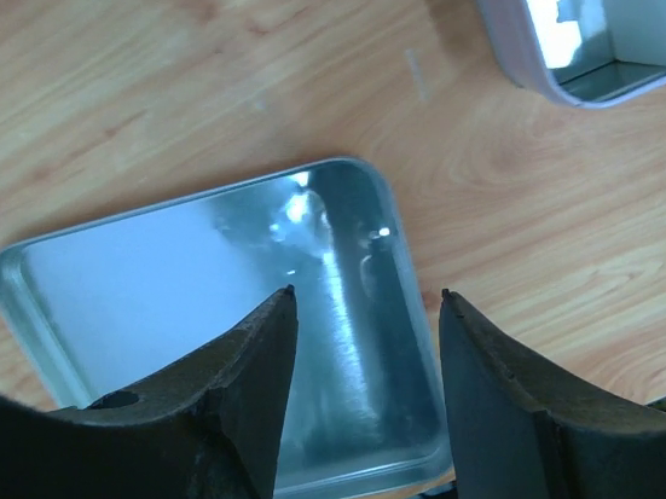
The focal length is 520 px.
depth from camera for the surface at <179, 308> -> 258 mm.
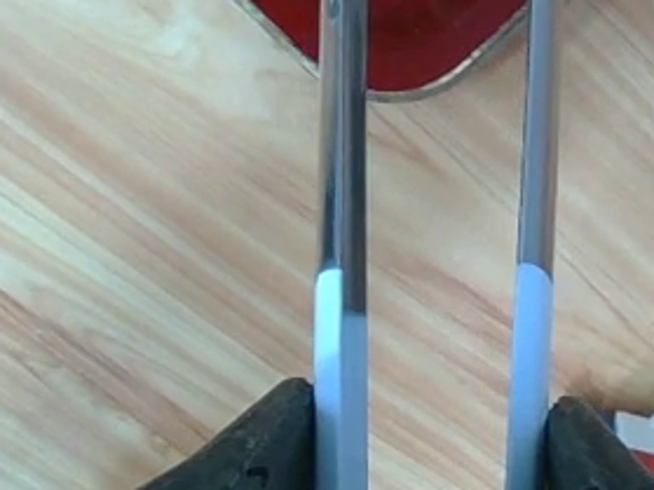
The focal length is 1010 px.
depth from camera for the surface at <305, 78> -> 280 mm.
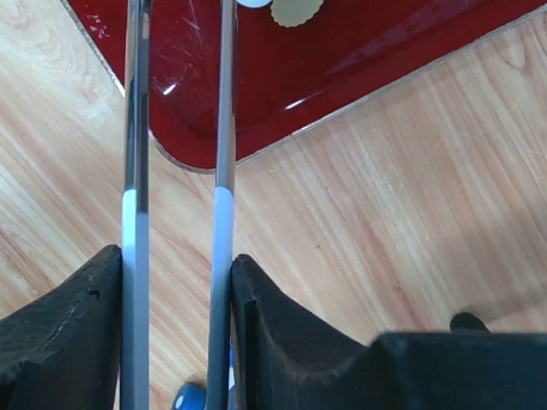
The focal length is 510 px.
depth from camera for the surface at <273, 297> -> 106 mm.
